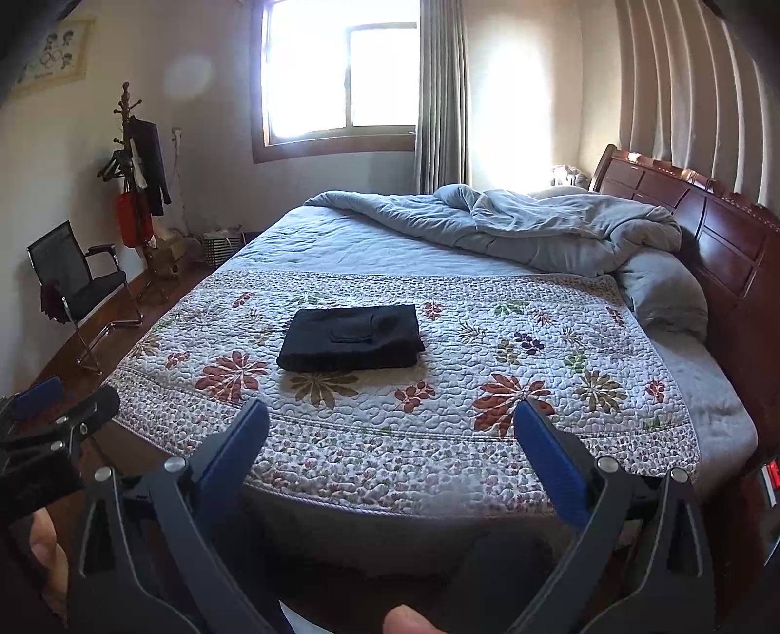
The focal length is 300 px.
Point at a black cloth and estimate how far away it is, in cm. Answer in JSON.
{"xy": [372, 337], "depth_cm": 66.5}
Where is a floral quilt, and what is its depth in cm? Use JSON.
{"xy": [420, 439], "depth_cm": 50.6}
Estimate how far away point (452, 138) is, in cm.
179.9
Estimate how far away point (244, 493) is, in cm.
41.5
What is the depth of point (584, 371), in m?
0.60
